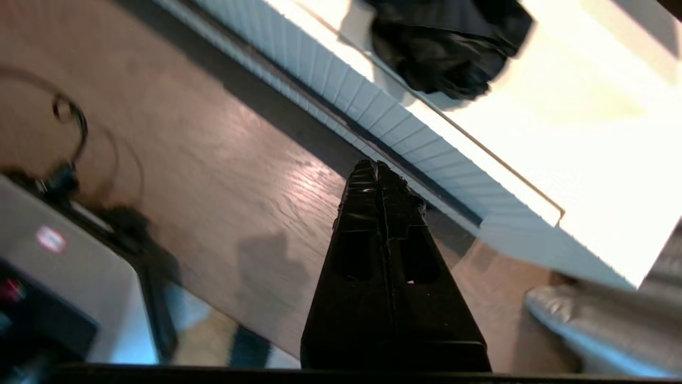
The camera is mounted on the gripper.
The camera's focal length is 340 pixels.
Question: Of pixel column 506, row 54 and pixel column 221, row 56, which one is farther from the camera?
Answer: Pixel column 221, row 56.

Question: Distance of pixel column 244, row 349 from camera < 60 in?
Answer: Yes.

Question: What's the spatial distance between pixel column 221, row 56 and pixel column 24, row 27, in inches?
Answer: About 16.6 in.

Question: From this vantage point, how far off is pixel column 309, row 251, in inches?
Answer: About 30.5 in.

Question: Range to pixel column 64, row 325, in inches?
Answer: About 19.9 in.

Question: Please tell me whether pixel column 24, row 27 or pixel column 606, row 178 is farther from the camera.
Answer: Pixel column 24, row 27.

